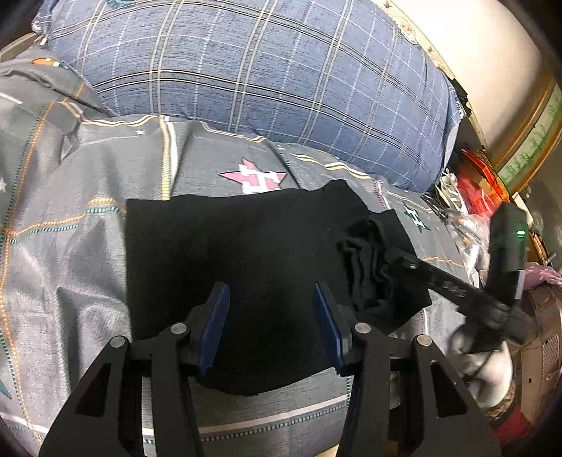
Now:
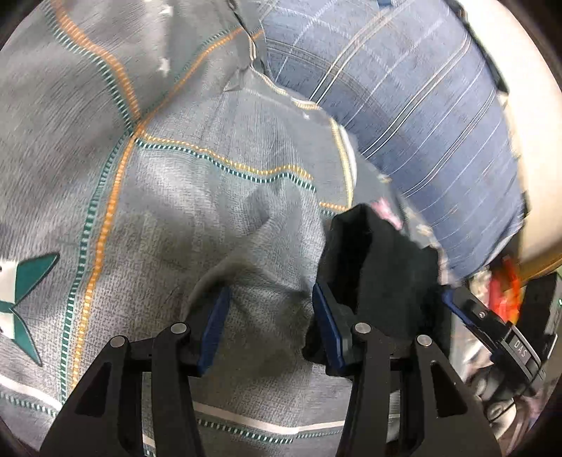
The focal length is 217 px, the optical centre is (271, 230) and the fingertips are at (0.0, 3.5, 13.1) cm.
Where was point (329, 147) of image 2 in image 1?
[154, 151]
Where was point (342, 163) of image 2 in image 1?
[163, 161]
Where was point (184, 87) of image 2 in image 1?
[26, 182]
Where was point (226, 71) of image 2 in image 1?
[54, 145]
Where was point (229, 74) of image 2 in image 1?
[59, 145]
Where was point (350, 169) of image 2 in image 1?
[169, 162]
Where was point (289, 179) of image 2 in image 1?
[92, 213]
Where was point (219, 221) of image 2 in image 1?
[49, 273]
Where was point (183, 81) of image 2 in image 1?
[22, 179]
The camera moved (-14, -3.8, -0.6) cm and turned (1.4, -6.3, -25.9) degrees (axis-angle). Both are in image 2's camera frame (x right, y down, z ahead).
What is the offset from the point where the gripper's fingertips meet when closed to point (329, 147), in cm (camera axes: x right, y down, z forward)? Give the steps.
Match in image 1: (154, 151)
Lens distortion: too large to triangulate
Estimated depth ≈ 25.8 cm
Right of the camera ≈ 7.5 cm
Down from the camera ≈ -10.7 cm
From the fingertips = (right, down, depth) - fingertips = (7.5, -10.7, 25.8) - (0.0, 3.5, 13.1) = (7.5, -14.2, 12.7) cm
Between the fingers? no
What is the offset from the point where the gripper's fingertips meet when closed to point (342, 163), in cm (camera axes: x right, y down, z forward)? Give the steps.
Match in image 1: (163, 161)
Lens distortion: too large to triangulate
Estimated depth ≈ 24.4 cm
Right of the camera ≈ 8.5 cm
Down from the camera ≈ -8.1 cm
From the fingertips = (right, down, depth) - fingertips = (8.5, -8.1, 24.4) - (0.0, 3.5, 13.1) = (8.5, -11.6, 11.3) cm
Between the fingers? no
